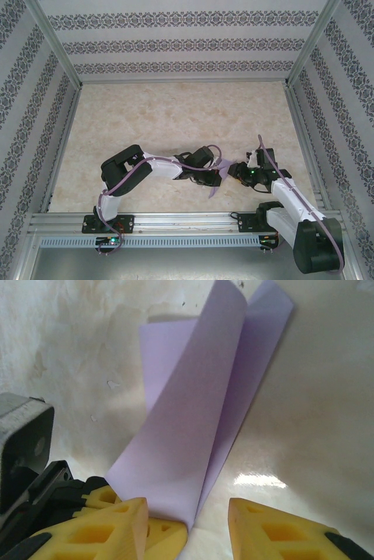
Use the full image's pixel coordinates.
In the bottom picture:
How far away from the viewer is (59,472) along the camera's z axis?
16.6 cm

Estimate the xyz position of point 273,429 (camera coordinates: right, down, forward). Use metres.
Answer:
(0.036, 0.003, 0.097)

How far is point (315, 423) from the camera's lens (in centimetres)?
8.5

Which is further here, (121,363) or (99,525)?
(121,363)

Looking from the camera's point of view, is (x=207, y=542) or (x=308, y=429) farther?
(x=207, y=542)

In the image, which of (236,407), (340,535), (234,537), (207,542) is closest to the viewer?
(340,535)

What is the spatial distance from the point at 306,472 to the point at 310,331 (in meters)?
0.054

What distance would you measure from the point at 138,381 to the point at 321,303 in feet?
0.354

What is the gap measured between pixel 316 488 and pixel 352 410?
3.4 cm

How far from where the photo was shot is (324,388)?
0.080 metres

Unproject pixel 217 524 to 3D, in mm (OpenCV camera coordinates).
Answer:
(18, 60, 134)

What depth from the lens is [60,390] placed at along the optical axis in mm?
246

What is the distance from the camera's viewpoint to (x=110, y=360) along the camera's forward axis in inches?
6.58

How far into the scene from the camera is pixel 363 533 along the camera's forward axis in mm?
83

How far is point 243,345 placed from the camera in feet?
0.315

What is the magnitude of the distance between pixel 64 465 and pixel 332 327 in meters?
0.184

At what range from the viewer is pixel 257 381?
9.6 centimetres

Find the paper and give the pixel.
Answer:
[198,414]
